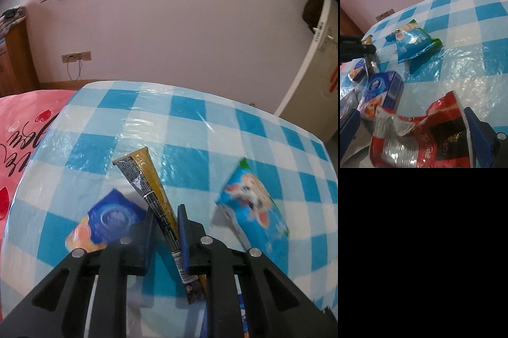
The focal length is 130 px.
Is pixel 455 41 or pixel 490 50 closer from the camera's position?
pixel 490 50

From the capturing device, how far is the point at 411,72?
0.646ft

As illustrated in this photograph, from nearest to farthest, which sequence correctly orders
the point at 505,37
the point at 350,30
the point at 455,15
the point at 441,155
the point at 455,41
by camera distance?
1. the point at 441,155
2. the point at 505,37
3. the point at 455,41
4. the point at 455,15
5. the point at 350,30

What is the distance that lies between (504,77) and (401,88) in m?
0.136

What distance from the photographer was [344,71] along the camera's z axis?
0.351 m

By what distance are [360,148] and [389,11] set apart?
1.713 m

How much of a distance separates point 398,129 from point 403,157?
27 millimetres

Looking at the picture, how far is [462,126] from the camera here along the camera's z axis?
0.090m

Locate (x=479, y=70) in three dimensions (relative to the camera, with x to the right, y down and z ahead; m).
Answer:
(0.065, -0.014, 0.142)

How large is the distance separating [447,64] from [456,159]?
0.389 ft

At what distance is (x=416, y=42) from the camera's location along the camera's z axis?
0.637ft

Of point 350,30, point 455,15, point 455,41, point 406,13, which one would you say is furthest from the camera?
point 350,30

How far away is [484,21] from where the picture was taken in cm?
18.0

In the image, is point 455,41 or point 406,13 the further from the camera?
point 406,13

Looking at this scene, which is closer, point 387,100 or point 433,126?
point 433,126

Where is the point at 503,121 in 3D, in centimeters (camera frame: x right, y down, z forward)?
(7.3, 3.5, 10.0)

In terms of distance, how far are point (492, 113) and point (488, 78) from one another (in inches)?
1.55

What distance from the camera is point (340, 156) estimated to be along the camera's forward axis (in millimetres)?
67

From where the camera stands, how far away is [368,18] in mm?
1647

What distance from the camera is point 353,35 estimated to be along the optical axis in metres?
1.788

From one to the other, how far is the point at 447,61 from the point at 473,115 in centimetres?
9.4

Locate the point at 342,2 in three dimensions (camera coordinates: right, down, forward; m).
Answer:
(-1.219, -1.228, 1.413)

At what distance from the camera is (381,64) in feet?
0.833
